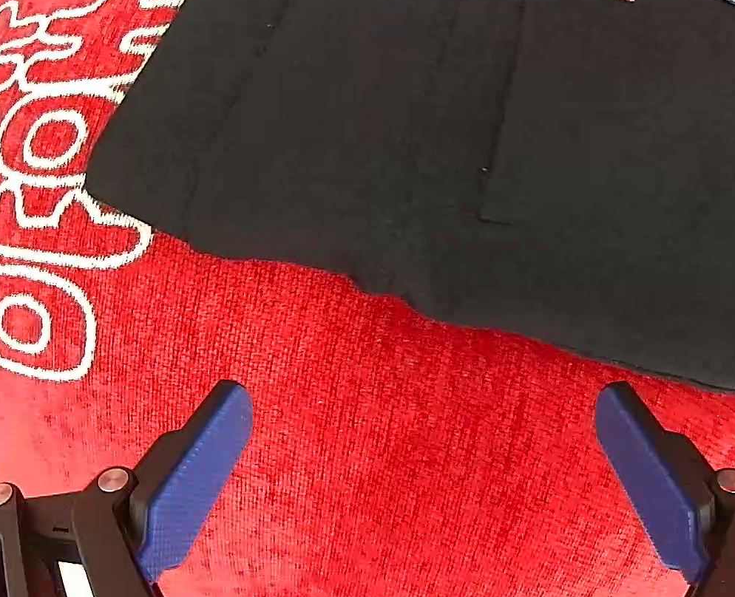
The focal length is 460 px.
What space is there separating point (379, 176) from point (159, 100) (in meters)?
0.094

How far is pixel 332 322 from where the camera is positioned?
0.150 metres

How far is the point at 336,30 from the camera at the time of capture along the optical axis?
0.479 ft

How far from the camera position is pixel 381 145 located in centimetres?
14.3

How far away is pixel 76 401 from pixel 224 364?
0.241ft

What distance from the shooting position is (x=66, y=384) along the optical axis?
0.157m

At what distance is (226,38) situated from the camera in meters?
0.151

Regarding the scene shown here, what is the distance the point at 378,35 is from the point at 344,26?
0.014 m

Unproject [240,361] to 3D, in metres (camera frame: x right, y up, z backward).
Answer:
(-0.044, -0.022, -0.152)

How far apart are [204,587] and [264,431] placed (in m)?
0.085

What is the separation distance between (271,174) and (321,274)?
37 millimetres

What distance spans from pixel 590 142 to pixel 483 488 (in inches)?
4.90

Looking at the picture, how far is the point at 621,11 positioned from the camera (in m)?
0.138

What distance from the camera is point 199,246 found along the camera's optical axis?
0.489 feet

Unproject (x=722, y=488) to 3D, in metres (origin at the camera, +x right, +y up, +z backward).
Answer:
(0.062, -0.037, -0.059)

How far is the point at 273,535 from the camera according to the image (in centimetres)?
15.3

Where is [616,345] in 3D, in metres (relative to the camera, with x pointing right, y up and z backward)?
(0.079, -0.017, -0.131)

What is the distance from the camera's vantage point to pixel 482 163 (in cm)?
13.8
